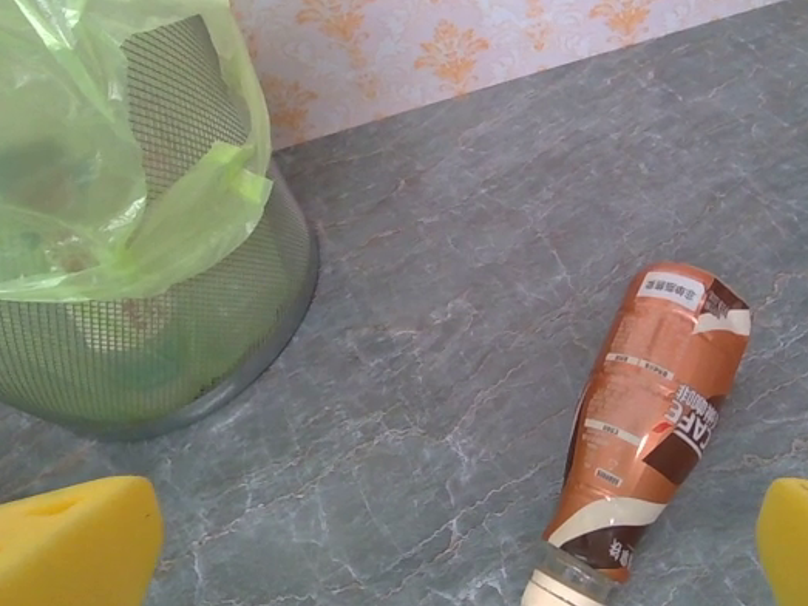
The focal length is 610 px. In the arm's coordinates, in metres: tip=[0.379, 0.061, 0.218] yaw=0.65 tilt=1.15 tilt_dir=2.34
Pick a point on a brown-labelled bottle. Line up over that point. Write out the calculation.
Brown-labelled bottle: pixel (652, 408)
Going straight down, the gripper lands: below the image
Error right in the image ≈ 0.044 m
Error up in the image ≈ 0.085 m
Image right, in the arm's axes = (cos(yaw), sin(yaw)) = (cos(0.65), sin(0.65)) = (0.796, 0.605)
Image up, in the arm's axes = (-sin(yaw), cos(yaw)) = (-0.605, 0.796)
Move = error right × image right + error up × image up = 0.044 × (0.796, 0.605) + 0.085 × (-0.605, 0.796) = (-0.016, 0.094) m
Goal = tip + move = (0.379, 0.061) + (-0.016, 0.094) = (0.363, 0.155) m
Length of the move = √((-0.016)² + 0.094²) = 0.095 m
Lined up already (within 0.02 m)? 0.095 ≥ 0.02, so no
